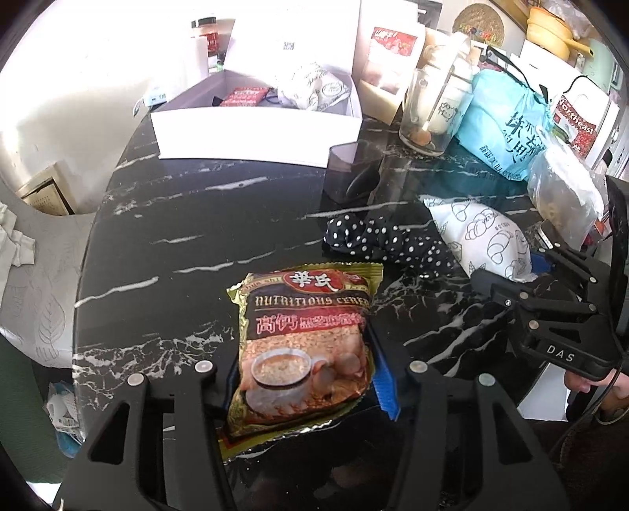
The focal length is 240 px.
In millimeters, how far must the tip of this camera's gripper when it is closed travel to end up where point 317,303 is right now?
38

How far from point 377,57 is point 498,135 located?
0.752ft

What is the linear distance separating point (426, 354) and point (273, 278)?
114 mm

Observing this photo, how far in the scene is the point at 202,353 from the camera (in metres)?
0.13

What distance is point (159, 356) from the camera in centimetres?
11.9

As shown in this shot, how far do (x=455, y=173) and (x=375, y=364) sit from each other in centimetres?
30.4

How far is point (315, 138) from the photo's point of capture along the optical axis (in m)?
0.21

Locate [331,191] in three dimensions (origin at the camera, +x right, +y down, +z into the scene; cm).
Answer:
(1.7, -5.5, 20.7)

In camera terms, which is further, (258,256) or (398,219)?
(398,219)

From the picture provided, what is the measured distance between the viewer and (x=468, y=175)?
285 millimetres

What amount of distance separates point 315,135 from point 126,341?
0.23m

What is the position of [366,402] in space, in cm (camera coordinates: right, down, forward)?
(3.2, 8.6, 11.9)

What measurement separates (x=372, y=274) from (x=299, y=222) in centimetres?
8.6

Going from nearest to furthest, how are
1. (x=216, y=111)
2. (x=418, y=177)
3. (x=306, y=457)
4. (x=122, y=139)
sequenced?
(x=306, y=457) → (x=216, y=111) → (x=418, y=177) → (x=122, y=139)

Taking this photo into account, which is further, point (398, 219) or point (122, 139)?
point (122, 139)

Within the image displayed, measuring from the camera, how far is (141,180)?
21.0 cm

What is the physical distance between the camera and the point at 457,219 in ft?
0.55

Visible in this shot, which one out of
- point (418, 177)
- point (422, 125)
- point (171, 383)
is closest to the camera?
point (171, 383)

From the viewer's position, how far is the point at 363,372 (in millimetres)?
77

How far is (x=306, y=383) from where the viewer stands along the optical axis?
6.9 cm

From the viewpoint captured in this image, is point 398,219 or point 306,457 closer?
point 306,457

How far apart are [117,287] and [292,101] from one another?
0.31 m

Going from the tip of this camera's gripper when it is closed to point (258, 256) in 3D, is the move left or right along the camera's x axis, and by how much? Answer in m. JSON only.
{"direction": "left", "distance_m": 0.038}

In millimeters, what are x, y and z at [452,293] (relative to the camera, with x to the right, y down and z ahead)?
(112, 32, 168)

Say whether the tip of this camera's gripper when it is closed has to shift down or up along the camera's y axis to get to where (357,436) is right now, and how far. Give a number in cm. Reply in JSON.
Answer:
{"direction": "down", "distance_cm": 6.9}

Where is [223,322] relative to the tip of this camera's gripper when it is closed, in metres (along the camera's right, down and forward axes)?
(-0.055, 0.008, 0.009)

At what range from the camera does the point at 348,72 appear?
324mm
